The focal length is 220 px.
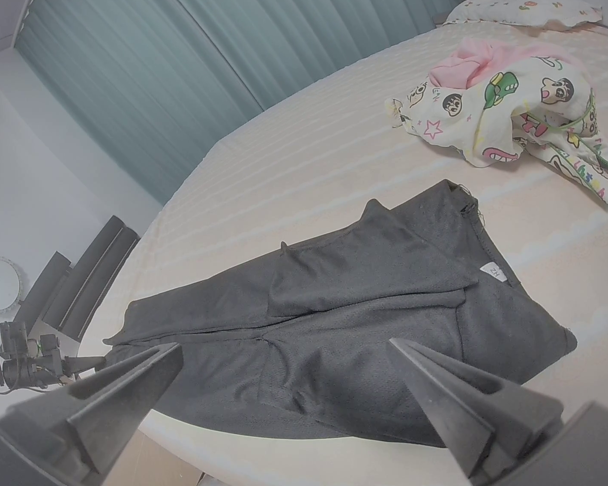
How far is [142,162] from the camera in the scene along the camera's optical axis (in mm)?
1849

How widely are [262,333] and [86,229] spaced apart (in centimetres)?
240.8

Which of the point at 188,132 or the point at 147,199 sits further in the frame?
the point at 147,199

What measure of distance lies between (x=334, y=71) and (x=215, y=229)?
4.612ft

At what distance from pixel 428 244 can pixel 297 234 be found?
16.9cm

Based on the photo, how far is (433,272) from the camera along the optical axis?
170mm

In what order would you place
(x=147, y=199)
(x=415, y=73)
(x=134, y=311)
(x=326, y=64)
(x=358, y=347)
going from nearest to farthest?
(x=358, y=347)
(x=134, y=311)
(x=415, y=73)
(x=326, y=64)
(x=147, y=199)

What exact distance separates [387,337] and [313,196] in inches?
9.34

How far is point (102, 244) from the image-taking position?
61.64 inches

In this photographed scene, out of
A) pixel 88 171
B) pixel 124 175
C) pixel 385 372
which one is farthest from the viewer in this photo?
pixel 124 175

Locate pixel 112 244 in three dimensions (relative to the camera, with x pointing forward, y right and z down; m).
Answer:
(1.642, -1.794, 0.031)

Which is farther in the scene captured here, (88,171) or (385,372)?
(88,171)

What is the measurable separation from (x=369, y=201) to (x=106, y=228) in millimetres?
2403

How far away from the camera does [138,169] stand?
1920 mm

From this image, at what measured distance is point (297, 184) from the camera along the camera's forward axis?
1.282ft

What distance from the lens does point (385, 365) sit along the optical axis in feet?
0.47

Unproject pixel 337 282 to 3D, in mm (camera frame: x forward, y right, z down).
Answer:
(216, 33, 39)

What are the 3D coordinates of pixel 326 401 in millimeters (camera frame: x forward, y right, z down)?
(140, 19, 113)

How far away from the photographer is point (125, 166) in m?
1.87

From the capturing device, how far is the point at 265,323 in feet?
0.73

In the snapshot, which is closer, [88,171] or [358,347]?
[358,347]

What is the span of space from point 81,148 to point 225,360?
2709 millimetres

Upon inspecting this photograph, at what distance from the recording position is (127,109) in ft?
4.58
